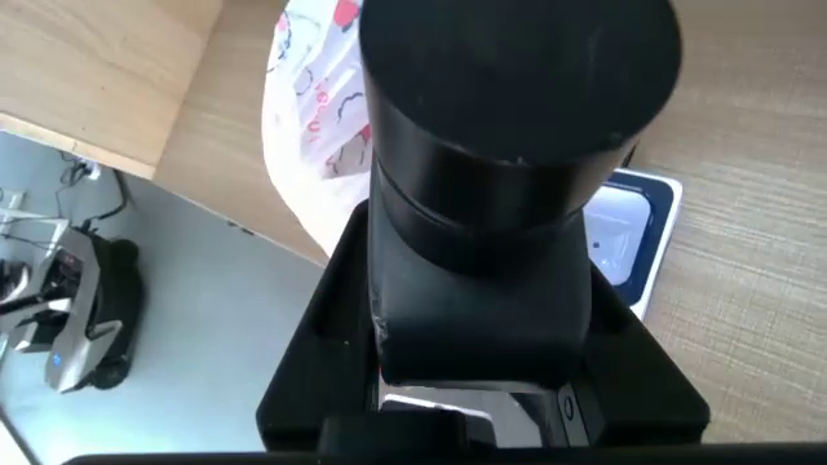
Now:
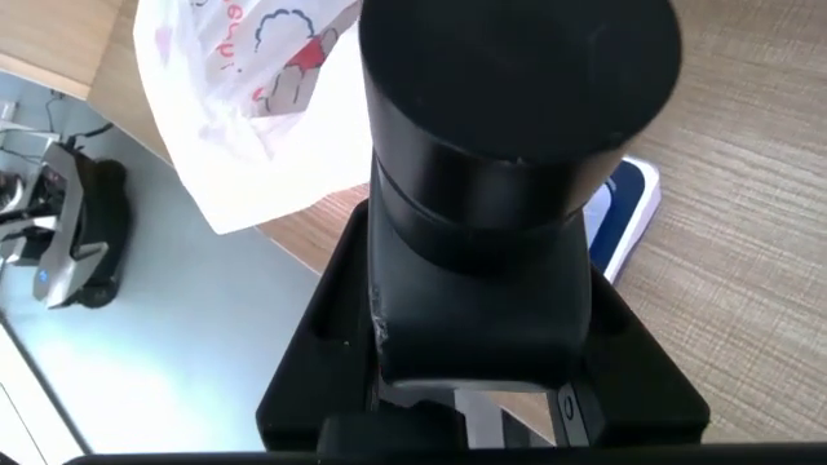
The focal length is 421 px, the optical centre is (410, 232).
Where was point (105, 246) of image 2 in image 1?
[119, 323]
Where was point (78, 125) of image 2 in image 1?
[89, 210]
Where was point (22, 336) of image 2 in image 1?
[22, 430]
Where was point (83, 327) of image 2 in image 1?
[93, 408]
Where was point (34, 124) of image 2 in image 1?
[43, 212]
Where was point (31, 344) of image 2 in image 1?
[32, 437]
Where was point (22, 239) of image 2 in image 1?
[34, 324]
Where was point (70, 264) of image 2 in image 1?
[84, 344]
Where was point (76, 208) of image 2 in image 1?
[93, 288]
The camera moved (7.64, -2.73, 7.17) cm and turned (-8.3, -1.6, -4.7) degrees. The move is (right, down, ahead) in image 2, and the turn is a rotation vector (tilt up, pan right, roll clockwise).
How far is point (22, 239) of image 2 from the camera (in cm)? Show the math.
In image 1: (34, 324)
Lens distortion: small
With the camera's turn undone = (34, 324) rotated by (8.3, 1.6, 4.7) degrees = (57, 231)
Disparity in x = 57 − 22 = 35 px
Pixels from centre = 57 − 410 = -353 px
Depth = (focal length × move right − pixels from centre × move ahead) / disparity = (421 × 7.64 − (-353) × 7.17) / 35 = (3216.44 − (-2531.01)) / 35 = 5747.45 / 35 = 164.2 cm
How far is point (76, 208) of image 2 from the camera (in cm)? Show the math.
In image 1: (93, 288)
Lens distortion: small
With the camera's turn undone = (93, 288) rotated by (8.3, 1.6, 4.7) degrees = (111, 201)
Disparity in x = 111 − 76 = 35 px
Pixels from centre = 111 − 410 = -299 px
Depth = (focal length × move right − pixels from centre × move ahead) / disparity = (421 × 7.64 − (-299) × 7.17) / 35 = (3216.44 − (-2143.83)) / 35 = 5360.27 / 35 = 153.2 cm
